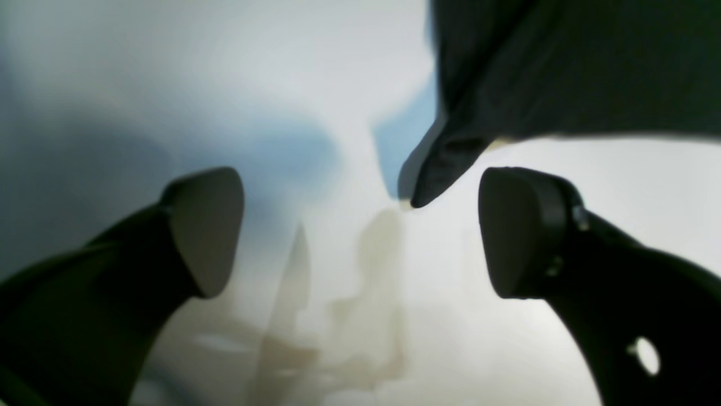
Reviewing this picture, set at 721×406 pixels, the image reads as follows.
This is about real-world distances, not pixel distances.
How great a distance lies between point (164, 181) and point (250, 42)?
0.092m

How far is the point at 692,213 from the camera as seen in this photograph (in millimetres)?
176

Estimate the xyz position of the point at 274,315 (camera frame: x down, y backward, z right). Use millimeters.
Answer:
(63, -175, -53)

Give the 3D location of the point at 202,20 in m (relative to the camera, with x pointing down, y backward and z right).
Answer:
(-0.105, -0.171, -0.092)

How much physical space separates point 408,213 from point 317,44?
4.23 inches

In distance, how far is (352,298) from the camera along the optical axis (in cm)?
17.5

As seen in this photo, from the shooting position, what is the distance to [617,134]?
17.4cm

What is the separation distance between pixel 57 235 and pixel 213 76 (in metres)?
0.130

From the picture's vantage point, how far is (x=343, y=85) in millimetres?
172

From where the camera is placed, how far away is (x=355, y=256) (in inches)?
6.88

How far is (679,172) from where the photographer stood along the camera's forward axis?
17.5 cm

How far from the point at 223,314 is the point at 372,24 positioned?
0.185 meters

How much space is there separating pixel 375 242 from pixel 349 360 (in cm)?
7.0

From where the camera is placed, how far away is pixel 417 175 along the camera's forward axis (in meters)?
0.173

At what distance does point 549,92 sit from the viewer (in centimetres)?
16.6

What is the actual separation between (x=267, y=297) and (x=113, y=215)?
0.100 m

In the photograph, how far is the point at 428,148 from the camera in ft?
0.567

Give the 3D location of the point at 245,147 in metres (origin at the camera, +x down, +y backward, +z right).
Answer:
(-0.033, -0.173, -0.068)
